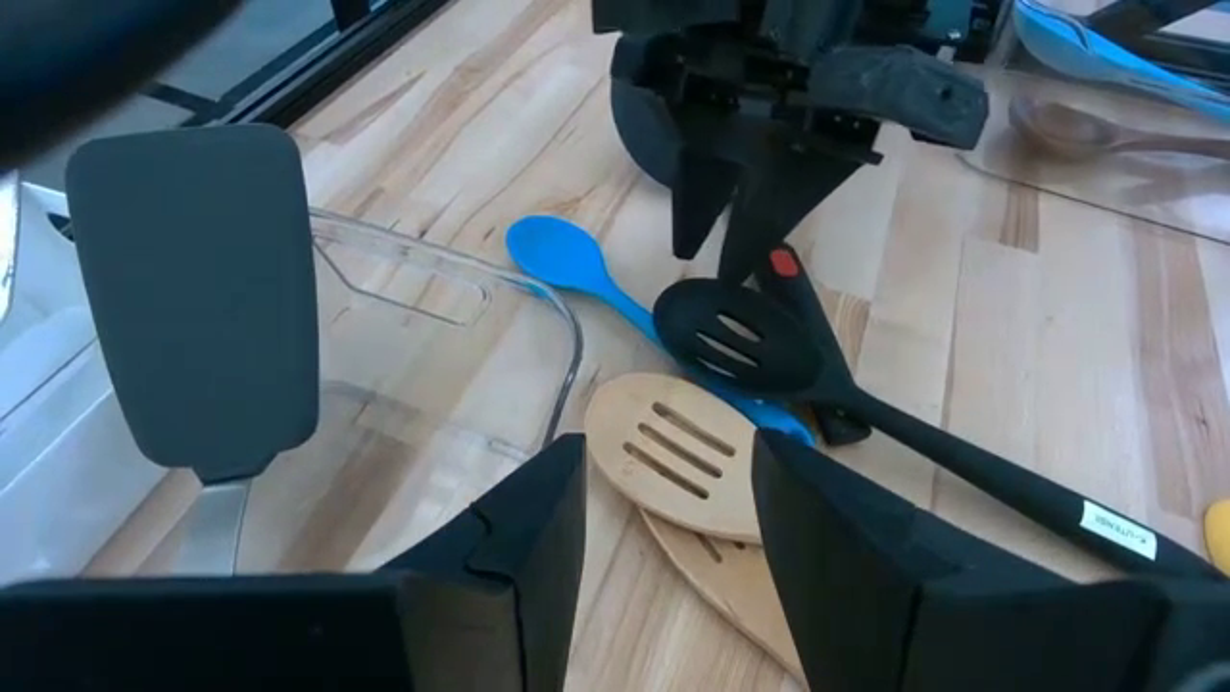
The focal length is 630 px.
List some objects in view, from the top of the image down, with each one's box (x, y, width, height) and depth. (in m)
- clear plastic tray: [959, 0, 271, 240], 0.350 m
- blue spoon: [1013, 0, 217, 121], 0.340 m
- wooden spoon: [1009, 96, 221, 65], 0.424 m
- gray spatula: [67, 125, 252, 450], 0.215 m
- white box: [0, 185, 165, 399], 0.230 m
- clear plastic tray: [86, 211, 496, 364], 0.313 m
- blue spoon: [505, 215, 310, 231], 0.344 m
- black slotted spoon: [653, 279, 571, 302], 0.293 m
- wooden spoon: [584, 373, 177, 171], 0.274 m
- black utensil handle: [848, 392, 376, 189], 0.248 m
- wooden spoon: [642, 509, 163, 175], 0.248 m

